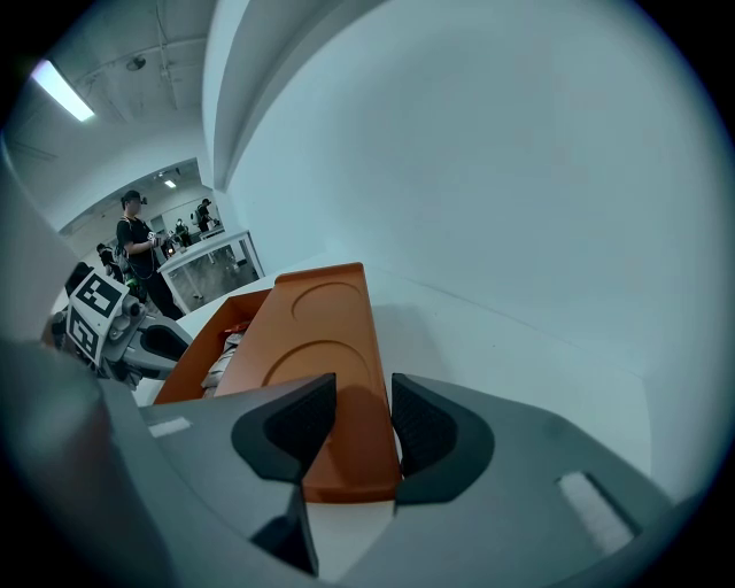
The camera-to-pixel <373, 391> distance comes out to 104 millimeters.
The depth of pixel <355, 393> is 104 millimeters.
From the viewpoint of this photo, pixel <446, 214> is 249 millimeters away.
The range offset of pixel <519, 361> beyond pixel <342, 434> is 91 millimeters.
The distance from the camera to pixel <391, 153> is 253 millimeters.
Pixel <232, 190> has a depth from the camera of 1518 millimeters.
